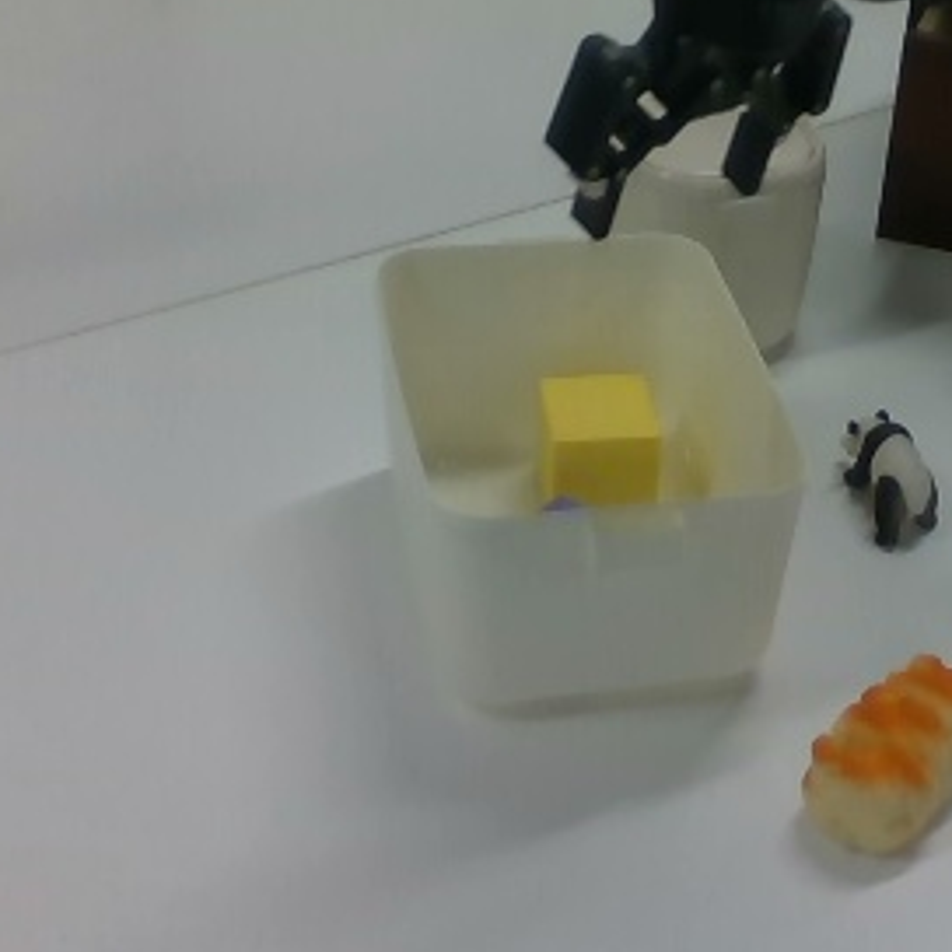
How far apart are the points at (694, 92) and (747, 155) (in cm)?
9.6
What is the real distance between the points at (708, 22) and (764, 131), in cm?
11.8
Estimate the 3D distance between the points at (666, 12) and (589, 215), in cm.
10.4
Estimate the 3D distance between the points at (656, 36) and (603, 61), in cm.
2.9
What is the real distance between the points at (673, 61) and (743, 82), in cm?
5.2
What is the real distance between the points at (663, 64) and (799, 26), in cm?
6.0
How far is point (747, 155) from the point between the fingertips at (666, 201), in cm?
4.6
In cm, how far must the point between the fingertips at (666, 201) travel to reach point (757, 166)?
4.7
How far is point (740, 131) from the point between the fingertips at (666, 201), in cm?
5.0
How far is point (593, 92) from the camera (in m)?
0.893
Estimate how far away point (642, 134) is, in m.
0.920
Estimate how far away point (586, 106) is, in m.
0.896
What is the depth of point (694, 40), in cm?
89.9
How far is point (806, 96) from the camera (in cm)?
98.9
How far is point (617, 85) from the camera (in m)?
0.884
